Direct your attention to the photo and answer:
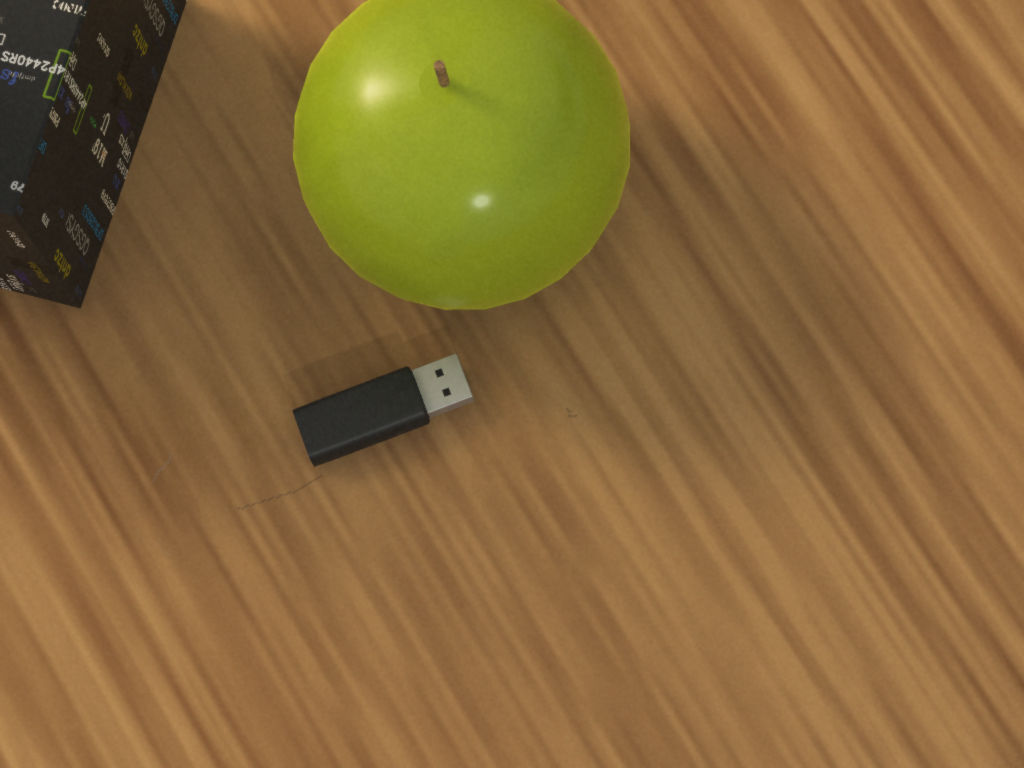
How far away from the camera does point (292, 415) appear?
2.516 ft

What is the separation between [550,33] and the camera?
71.9 cm

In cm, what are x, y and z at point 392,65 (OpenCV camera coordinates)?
(-2.7, -7.3, 71.2)

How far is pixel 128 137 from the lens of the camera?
0.782 metres

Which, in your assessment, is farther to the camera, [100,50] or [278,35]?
[278,35]

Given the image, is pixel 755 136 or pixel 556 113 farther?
pixel 755 136

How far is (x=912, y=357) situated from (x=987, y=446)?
2.9 centimetres

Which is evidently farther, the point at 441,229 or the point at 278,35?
the point at 278,35

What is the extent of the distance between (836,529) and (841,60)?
12.2cm

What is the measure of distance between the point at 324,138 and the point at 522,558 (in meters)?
0.114

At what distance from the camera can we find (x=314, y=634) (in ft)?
2.461

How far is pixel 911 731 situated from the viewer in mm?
730

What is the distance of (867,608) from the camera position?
2.425ft

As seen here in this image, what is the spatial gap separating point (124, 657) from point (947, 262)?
223 millimetres

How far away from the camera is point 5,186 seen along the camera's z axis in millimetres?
716

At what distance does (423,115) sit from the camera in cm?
70.7

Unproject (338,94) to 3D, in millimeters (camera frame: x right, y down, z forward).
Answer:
(-40, -67, 717)
